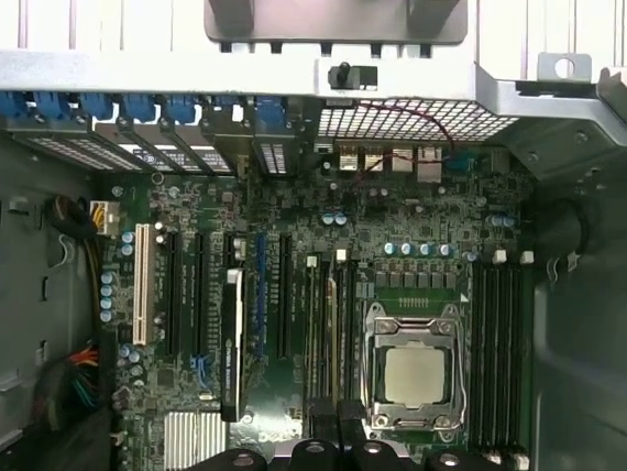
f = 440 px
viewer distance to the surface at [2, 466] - 202 mm
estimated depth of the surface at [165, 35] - 346 mm
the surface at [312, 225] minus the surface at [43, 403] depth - 81 mm
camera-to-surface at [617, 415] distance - 237 mm
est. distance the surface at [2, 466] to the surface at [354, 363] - 216 mm
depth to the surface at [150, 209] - 320 mm
